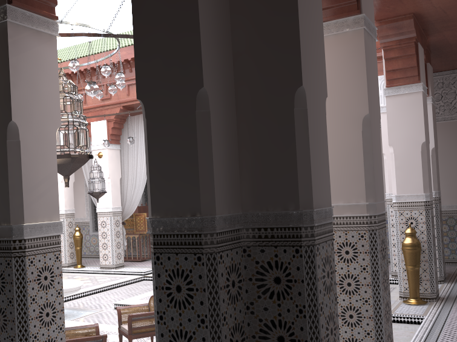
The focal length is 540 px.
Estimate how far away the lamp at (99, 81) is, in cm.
491.9
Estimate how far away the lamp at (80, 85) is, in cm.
505.4
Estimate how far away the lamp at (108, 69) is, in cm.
404.3
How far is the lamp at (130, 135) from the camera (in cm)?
566.5
